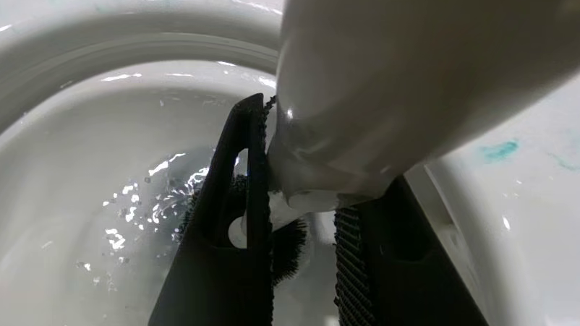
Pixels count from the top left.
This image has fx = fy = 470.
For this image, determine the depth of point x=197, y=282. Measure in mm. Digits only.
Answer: 77
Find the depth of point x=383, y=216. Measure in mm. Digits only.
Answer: 95
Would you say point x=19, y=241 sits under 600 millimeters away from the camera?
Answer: yep
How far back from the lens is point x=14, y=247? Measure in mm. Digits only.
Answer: 274
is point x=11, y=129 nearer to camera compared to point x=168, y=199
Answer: yep
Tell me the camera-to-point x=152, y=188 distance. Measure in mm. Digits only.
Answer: 334
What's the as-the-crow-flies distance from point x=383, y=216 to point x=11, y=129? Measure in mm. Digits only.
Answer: 218
